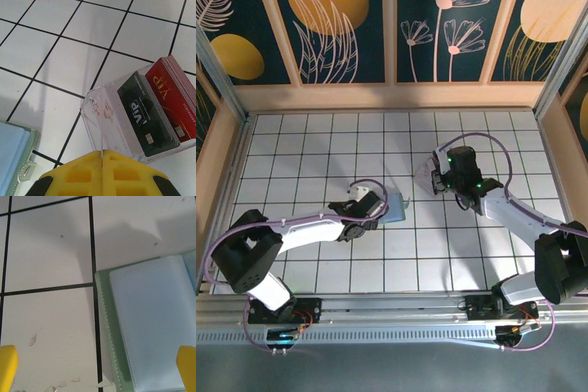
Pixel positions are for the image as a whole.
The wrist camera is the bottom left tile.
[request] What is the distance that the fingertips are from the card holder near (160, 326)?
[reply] Approximately 6.3 cm.
